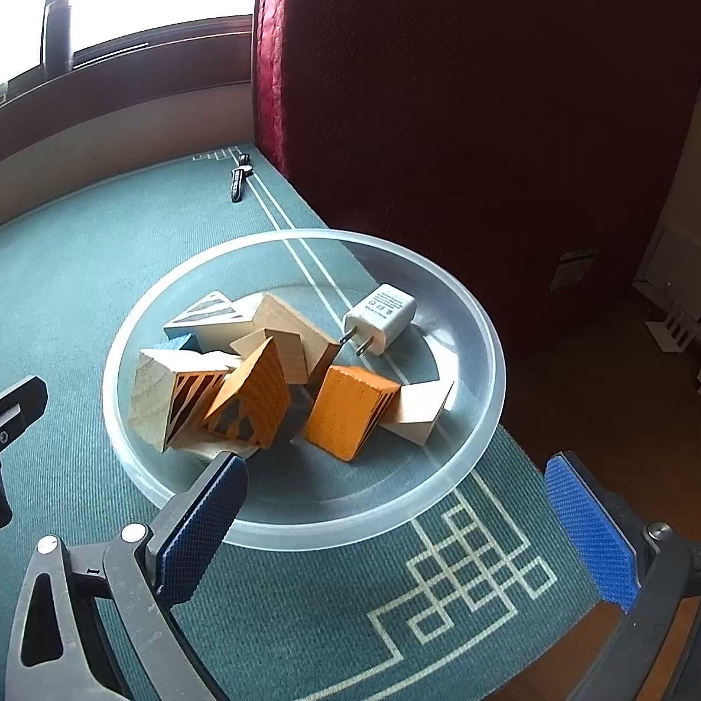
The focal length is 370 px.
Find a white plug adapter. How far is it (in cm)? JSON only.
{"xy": [382, 317], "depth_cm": 21.7}
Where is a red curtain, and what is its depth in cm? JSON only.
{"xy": [456, 81], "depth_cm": 46.3}
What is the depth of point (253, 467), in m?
0.163
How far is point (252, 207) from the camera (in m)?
0.357
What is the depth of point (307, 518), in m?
0.148
